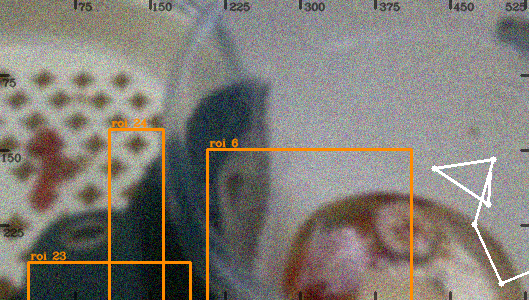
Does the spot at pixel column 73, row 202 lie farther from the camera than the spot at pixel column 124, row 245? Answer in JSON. {"answer": true}
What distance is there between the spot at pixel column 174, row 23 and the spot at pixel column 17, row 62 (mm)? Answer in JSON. {"answer_mm": 56}
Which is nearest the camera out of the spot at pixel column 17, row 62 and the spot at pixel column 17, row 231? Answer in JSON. {"answer": "spot at pixel column 17, row 231"}
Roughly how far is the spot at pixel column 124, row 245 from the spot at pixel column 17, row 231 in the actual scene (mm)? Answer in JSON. {"answer_mm": 121}
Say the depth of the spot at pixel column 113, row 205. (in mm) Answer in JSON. {"answer_mm": 186}
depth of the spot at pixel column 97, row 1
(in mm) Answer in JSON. {"answer_mm": 209}
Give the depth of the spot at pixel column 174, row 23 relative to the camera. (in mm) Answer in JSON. {"answer_mm": 206}
